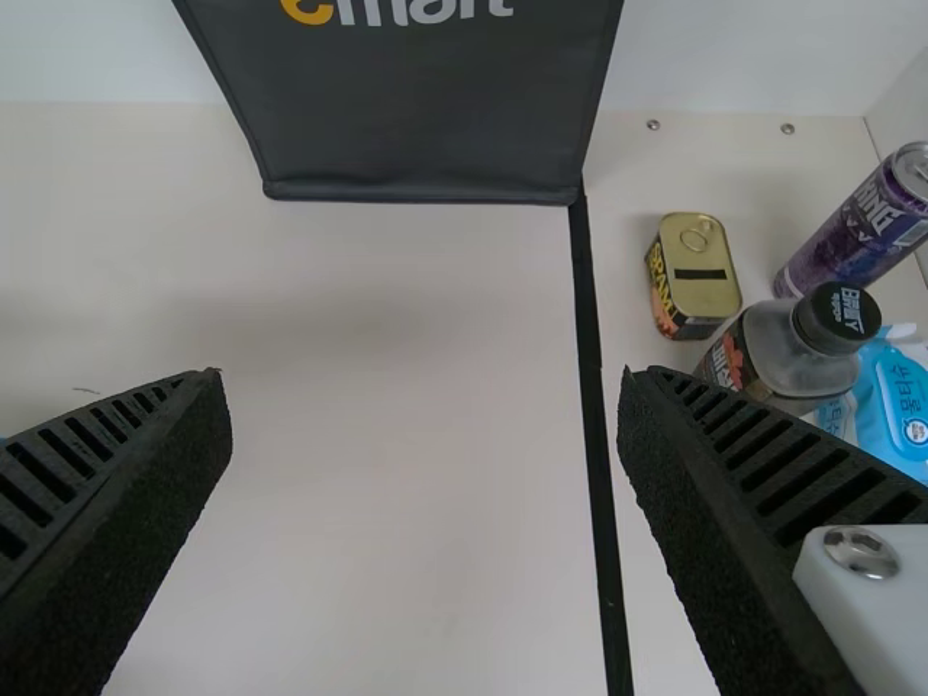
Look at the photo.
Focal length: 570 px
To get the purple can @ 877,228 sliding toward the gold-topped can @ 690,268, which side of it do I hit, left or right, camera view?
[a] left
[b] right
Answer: b
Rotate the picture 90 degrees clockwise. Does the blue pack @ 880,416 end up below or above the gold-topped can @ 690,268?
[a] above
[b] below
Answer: b
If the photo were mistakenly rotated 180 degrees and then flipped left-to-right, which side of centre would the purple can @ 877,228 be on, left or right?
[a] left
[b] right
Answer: b
